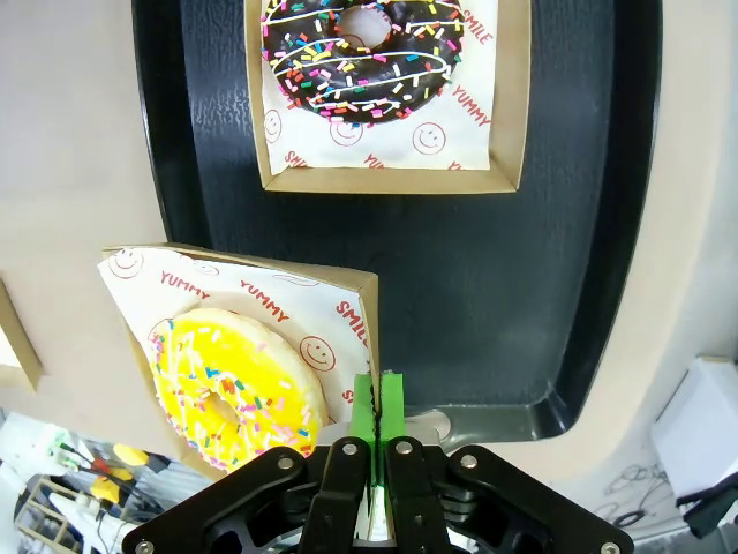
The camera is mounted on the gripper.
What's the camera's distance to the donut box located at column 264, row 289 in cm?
14.2

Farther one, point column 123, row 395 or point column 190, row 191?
point column 123, row 395

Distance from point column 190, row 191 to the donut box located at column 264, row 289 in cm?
13.9

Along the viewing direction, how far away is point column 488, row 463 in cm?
9.4

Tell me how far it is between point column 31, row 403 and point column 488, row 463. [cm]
60.1

